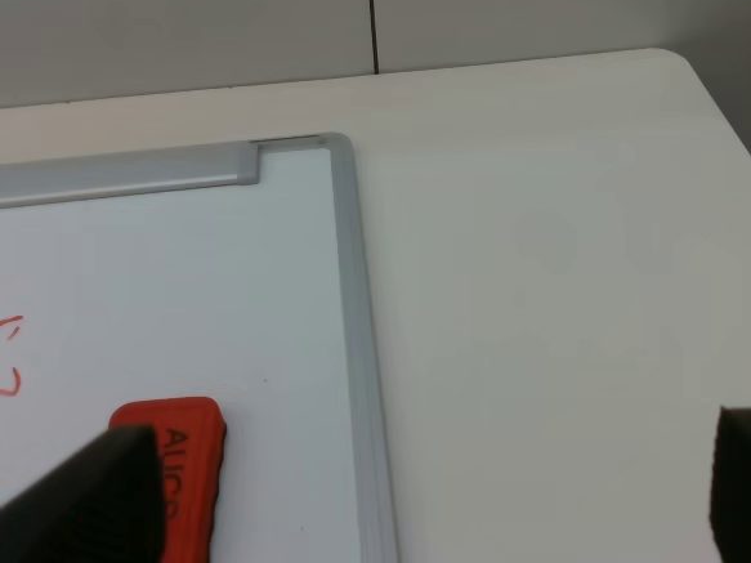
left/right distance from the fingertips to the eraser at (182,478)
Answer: left 11.7 cm
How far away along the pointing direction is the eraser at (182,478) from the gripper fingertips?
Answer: around 21.9 cm
